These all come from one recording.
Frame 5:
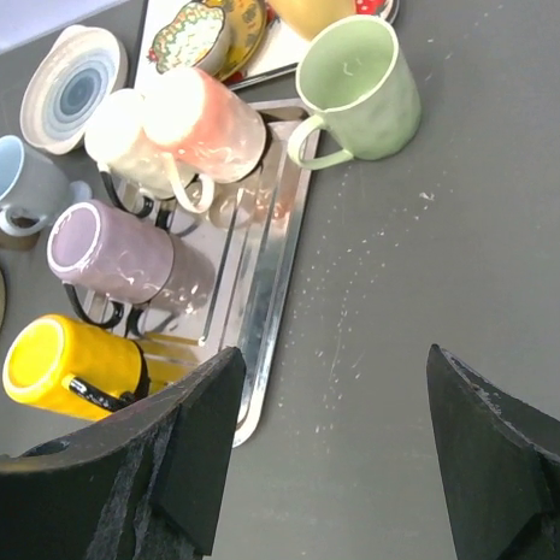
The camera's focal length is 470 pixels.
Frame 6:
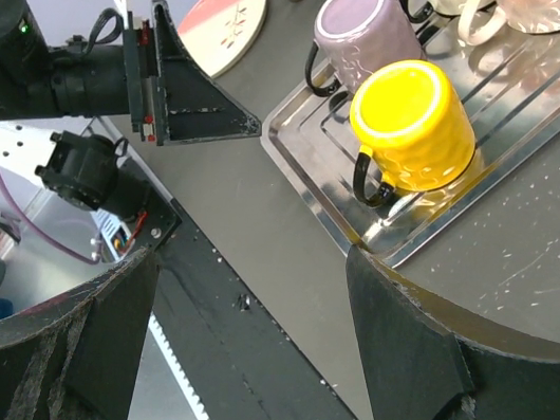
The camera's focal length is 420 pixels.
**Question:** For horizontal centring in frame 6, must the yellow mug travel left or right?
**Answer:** left

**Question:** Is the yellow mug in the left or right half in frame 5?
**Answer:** left

